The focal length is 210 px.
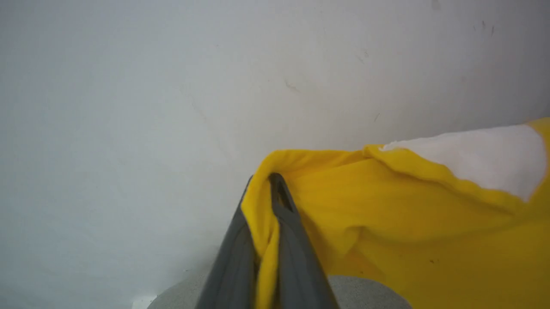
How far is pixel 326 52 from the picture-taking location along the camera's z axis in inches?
10.31

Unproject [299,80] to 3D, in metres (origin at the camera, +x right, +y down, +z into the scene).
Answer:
(0.034, -0.092, 0.281)

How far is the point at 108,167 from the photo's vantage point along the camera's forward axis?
34.3cm

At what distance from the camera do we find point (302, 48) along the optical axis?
0.257 meters

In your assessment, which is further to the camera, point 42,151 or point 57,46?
point 42,151

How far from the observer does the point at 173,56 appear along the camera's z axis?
25.0cm

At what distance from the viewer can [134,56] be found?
0.245m

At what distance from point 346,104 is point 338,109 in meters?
0.013

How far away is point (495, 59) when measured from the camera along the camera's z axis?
0.928ft

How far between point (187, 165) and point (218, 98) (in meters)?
0.136

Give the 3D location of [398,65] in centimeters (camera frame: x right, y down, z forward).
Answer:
(16.7, -11.3, 28.0)

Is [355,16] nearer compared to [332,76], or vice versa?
[355,16]

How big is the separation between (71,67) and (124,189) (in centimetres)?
21.8

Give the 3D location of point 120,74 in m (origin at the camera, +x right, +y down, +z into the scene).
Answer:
(-0.190, -0.093, 0.257)

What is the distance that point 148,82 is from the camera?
0.266m

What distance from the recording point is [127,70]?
0.254m

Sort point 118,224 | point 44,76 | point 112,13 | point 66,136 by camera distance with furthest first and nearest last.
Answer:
point 118,224
point 66,136
point 44,76
point 112,13

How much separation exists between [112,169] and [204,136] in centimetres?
17.3

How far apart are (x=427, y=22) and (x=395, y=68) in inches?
2.39

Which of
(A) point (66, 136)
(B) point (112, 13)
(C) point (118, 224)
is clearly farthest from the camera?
(C) point (118, 224)

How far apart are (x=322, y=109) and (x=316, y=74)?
0.055 m

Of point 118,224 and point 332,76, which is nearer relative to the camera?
point 332,76

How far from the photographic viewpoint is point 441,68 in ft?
0.941
